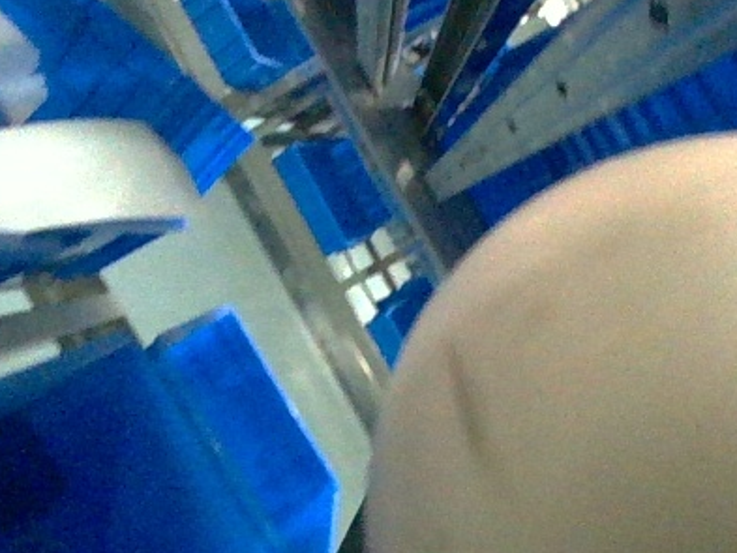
- Checking: how far is pixel (479, 523) from my camera right now in m? Roughly is fine.
- Along the camera's viewing axis, pixel (479, 523) is 0.07 metres out.
- Checking: how far is pixel (676, 239) from my camera right now in m? Roughly is fine.
- Along the camera's viewing axis, pixel (676, 239) is 0.07 metres out.
- Checking: how far is pixel (713, 552) from my camera right now in m? Roughly is fine.
- Along the camera's viewing axis, pixel (713, 552) is 0.06 metres out.
